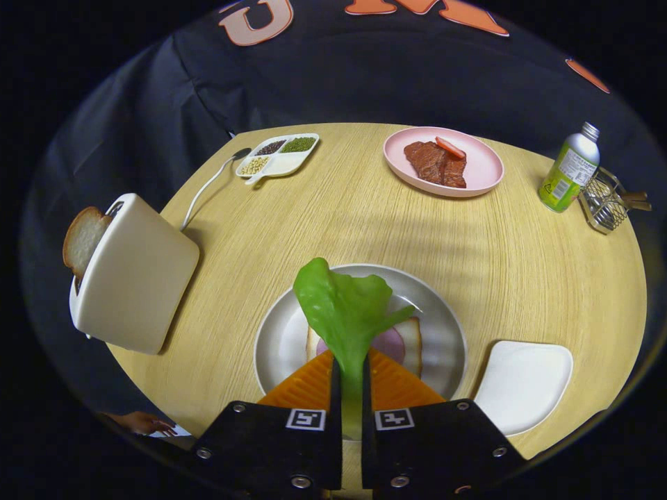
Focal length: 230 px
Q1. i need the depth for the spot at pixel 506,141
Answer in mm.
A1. 388 millimetres

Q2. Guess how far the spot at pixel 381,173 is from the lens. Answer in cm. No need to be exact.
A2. 35 centimetres

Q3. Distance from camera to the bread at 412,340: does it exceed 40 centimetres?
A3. No

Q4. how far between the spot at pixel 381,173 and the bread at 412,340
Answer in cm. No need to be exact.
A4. 29 centimetres

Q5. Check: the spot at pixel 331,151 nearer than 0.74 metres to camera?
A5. Yes

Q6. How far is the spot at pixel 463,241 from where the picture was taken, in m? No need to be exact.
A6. 0.25 metres

